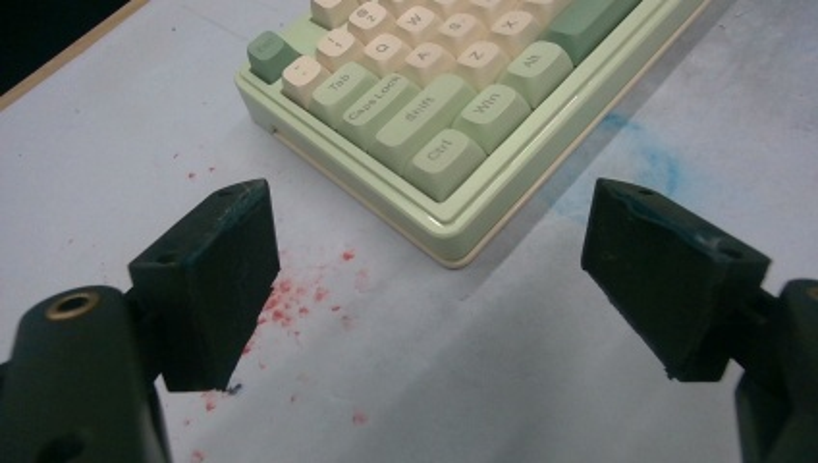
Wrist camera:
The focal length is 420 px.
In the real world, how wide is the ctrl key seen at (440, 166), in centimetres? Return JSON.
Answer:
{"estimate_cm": 2.2}
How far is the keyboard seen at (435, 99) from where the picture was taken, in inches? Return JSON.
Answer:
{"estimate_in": 5.7}
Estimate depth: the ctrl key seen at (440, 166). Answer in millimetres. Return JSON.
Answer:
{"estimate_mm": 130}
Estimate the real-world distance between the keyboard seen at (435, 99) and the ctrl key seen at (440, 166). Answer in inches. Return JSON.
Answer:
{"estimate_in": 1.2}
